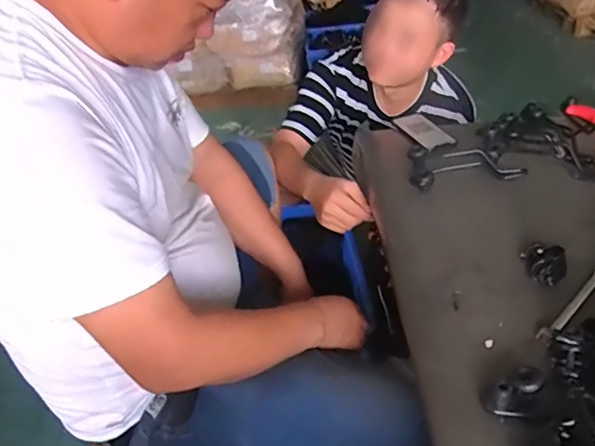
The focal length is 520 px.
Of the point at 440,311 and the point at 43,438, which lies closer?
the point at 440,311

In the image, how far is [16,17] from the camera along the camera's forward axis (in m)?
0.550

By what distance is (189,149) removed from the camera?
0.856 m

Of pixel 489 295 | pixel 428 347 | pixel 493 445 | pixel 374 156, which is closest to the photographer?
pixel 493 445

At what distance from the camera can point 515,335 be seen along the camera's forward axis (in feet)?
1.977

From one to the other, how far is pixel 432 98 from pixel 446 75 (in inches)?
2.62

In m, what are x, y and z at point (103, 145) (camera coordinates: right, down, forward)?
(-0.189, -0.076, 0.519)

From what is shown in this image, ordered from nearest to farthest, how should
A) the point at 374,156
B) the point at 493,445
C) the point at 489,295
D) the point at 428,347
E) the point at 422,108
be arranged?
the point at 493,445 → the point at 428,347 → the point at 489,295 → the point at 374,156 → the point at 422,108

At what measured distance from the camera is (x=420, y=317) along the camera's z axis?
2.070 ft

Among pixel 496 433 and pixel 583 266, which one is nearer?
pixel 496 433

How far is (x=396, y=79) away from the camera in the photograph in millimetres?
1195

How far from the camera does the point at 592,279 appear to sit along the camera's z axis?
658 millimetres

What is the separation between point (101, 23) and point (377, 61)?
29.52 inches

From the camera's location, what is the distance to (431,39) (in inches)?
44.99

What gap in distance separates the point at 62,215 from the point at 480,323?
47.8 cm

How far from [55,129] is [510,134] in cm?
78.1

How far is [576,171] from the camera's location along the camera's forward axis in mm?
858

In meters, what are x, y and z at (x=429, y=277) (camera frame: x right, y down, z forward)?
(0.175, 0.072, 0.688)

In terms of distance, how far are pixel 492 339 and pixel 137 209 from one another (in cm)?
42.2

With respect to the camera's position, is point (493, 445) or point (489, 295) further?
point (489, 295)

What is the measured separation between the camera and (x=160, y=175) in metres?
0.656

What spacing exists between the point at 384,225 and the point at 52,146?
1.596 ft

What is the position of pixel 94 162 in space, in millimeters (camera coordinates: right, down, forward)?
(-192, -57, 503)
